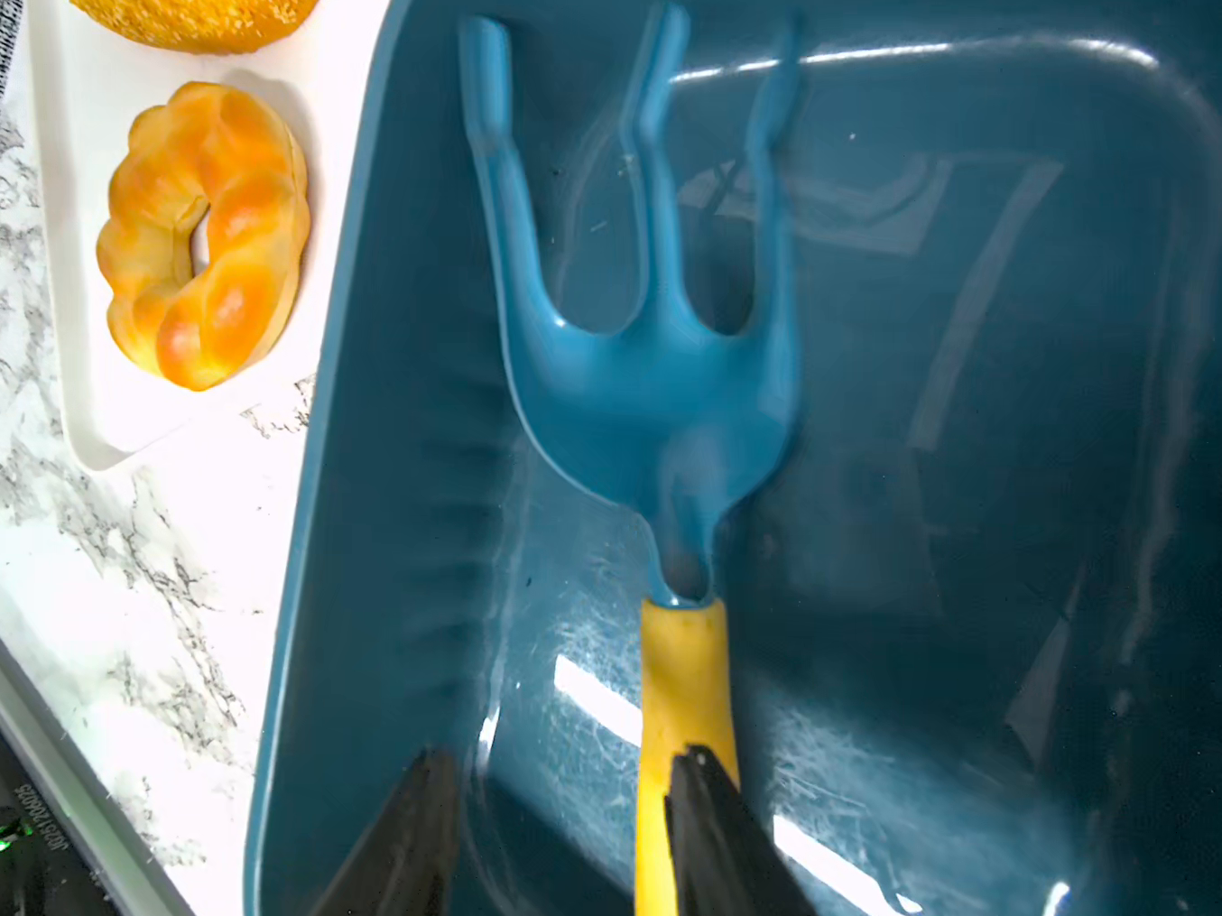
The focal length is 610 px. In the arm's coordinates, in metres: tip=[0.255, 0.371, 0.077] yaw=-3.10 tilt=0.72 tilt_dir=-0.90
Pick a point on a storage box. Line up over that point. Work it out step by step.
Storage box: pixel (373, 498)
Spot straight below the gripper: (632, 729)
Error right in the picture ≈ -0.055 m
Error up in the picture ≈ 0.042 m
Picture right, in the arm's axes = (cos(yaw), sin(yaw)) = (cos(-3.10), sin(-3.10)) = (-0.999, -0.042)
Picture up, in the arm's axes = (-sin(yaw), cos(yaw)) = (0.042, -0.999)
Move = error right * picture right + error up * picture up = -0.055 * (-0.999, -0.042) + 0.042 * (0.042, -0.999) = (0.057, -0.040) m
Goal = tip + move = (0.255, 0.371) + (0.057, -0.040) = (0.312, 0.331) m
Length of the move = sqrt(0.057^2 + (-0.040)^2) = 0.070 m
Lined up already (within 0.02 m)? 0.070 >= 0.02, so no
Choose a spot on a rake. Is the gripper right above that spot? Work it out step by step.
Rake: pixel (653, 389)
Spot straight below the gripper: (632, 729)
Error right in the picture ≈ 0.003 m
Error up in the picture ≈ 0.065 m
Picture right, in the arm's axes = (cos(yaw), sin(yaw)) = (cos(-3.10), sin(-3.10)) = (-0.999, -0.042)
Picture up, in the arm's axes = (-sin(yaw), cos(yaw)) = (0.042, -0.999)
Move = error right * picture right + error up * picture up = 0.003 * (-0.999, -0.042) + 0.065 * (0.042, -0.999) = (0.000, -0.065) m
Goal = tip + move = (0.255, 0.371) + (0.000, -0.065) = (0.255, 0.306) m
Length of the move = sqrt(0.000^2 + (-0.065)^2) = 0.065 m
Lined up (within 0.02 m)? 0.065 >= 0.02, so no
